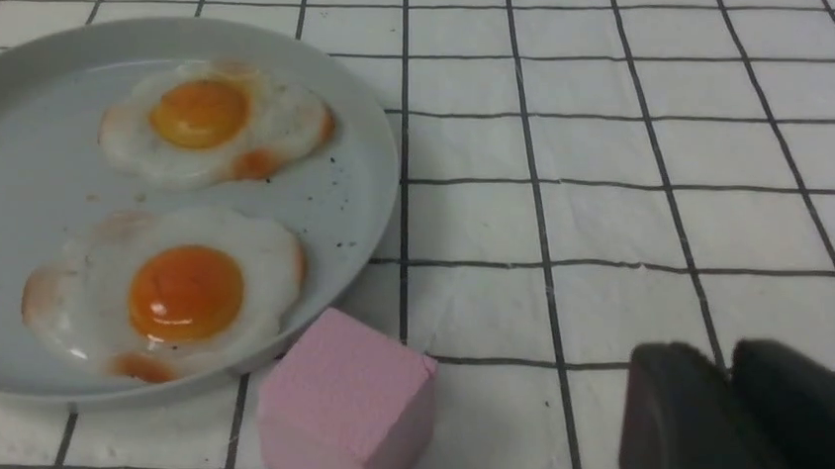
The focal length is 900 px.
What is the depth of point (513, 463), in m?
0.247
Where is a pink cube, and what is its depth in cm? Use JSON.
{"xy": [345, 416], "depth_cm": 22.1}
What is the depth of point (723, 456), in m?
0.082
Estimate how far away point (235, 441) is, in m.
0.254
